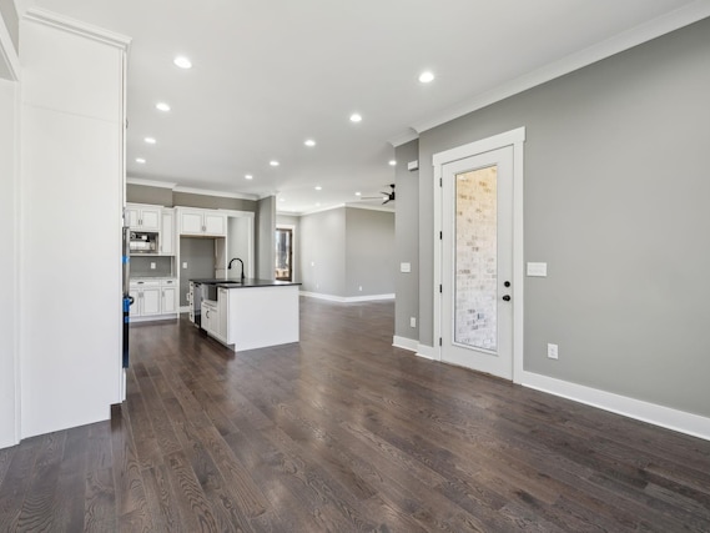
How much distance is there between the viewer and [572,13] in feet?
8.09

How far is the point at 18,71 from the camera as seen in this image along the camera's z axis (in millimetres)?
2262

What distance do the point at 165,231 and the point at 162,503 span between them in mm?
6710

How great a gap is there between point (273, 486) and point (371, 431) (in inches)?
32.7

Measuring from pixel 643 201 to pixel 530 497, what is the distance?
2.33 m

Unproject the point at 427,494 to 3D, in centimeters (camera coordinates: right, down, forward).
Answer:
(38, 119, 181)

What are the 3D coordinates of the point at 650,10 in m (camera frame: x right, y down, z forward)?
(2.08, -1.80, 2.45)

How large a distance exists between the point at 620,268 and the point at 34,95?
4543 millimetres

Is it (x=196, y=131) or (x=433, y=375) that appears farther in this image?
(x=196, y=131)

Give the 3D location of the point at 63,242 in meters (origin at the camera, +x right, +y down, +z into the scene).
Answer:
(-2.09, -0.17, 2.46)

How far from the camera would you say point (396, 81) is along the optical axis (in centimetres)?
340

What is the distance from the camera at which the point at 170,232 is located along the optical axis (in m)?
7.43

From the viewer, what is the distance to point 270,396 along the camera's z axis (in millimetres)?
3130

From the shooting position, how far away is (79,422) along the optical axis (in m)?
2.53

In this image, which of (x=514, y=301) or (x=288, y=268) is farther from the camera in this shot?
(x=288, y=268)

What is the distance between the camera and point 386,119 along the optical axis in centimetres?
428

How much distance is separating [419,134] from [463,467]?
3800 mm

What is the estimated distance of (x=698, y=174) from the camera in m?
2.46

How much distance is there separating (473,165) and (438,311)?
1731 millimetres

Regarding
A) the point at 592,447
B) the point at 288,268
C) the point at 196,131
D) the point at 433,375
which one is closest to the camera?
the point at 592,447

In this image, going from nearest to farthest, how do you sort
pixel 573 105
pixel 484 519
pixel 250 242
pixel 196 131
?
1. pixel 484 519
2. pixel 573 105
3. pixel 196 131
4. pixel 250 242

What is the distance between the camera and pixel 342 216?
33.6 feet

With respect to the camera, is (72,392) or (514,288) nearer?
(72,392)
